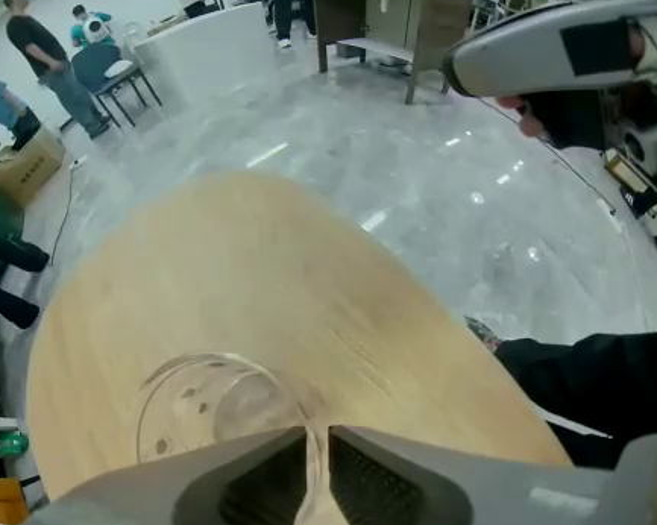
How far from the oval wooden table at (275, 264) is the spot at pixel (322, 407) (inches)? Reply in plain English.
About 4.7 inches, straight-line.
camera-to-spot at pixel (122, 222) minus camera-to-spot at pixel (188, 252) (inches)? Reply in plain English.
26.2 inches farther.
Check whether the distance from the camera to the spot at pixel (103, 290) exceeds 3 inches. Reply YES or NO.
YES
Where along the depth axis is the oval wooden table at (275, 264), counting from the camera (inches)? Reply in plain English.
That's 7.4 inches.
